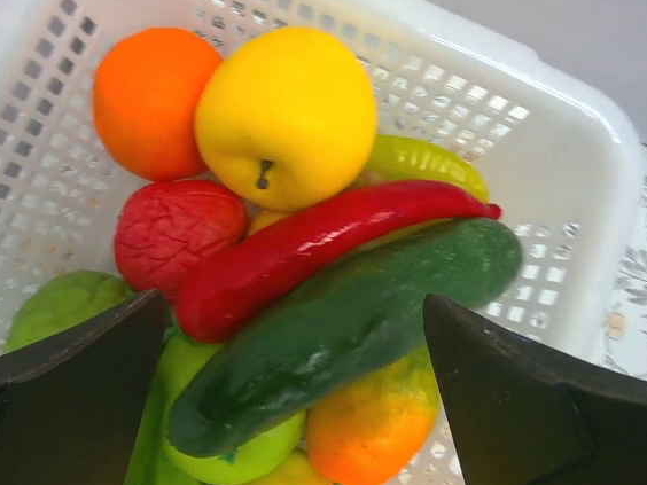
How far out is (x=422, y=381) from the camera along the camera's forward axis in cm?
20.1

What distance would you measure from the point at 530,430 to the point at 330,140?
12.7cm

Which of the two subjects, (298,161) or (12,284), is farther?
(12,284)

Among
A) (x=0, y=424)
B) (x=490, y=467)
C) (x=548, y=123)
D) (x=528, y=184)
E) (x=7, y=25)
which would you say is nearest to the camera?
(x=0, y=424)

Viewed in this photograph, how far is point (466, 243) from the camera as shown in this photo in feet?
0.630

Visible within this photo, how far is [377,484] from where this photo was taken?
20.0cm

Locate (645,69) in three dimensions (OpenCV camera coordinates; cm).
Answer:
(18.3, -9.9, 26.6)

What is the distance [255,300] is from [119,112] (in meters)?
0.108

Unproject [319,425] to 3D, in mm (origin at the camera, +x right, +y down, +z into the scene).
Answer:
(-2, 84, 205)

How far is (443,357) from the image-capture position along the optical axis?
13.3 cm

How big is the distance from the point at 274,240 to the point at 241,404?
0.065 metres

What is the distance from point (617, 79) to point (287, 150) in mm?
226

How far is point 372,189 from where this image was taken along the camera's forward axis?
194 mm

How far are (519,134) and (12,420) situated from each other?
214 mm

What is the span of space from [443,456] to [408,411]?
39 mm

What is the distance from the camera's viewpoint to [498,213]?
22.2 centimetres

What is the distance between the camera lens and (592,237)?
18.9 cm

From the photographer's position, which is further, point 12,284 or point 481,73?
point 12,284

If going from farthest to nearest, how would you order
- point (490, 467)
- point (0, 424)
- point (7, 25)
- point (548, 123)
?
point (548, 123), point (7, 25), point (490, 467), point (0, 424)

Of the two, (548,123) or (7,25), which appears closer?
(7,25)

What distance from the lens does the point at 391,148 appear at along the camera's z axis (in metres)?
0.232

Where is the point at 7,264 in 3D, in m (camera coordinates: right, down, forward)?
(-0.154, 0.011, 0.209)

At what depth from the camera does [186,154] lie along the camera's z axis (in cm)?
20.8
